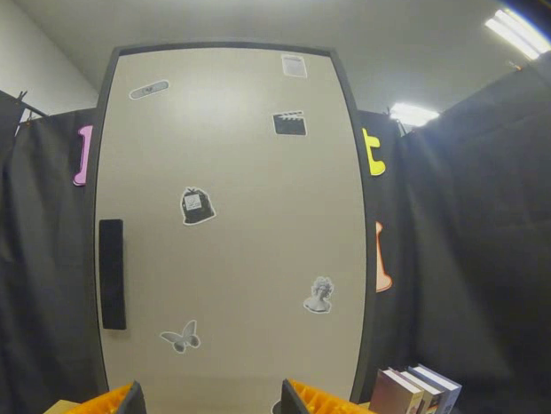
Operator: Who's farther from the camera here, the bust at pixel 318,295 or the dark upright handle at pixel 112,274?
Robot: The bust, by depth.
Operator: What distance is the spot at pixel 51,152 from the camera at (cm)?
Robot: Roughly 98 cm.
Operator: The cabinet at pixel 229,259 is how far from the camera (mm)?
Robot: About 329 mm.
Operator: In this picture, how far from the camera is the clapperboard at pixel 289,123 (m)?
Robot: Roughly 0.38 m.
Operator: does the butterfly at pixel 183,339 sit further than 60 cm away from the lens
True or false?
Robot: False.
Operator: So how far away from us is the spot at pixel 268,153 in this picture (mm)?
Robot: I'd estimate 366 mm.
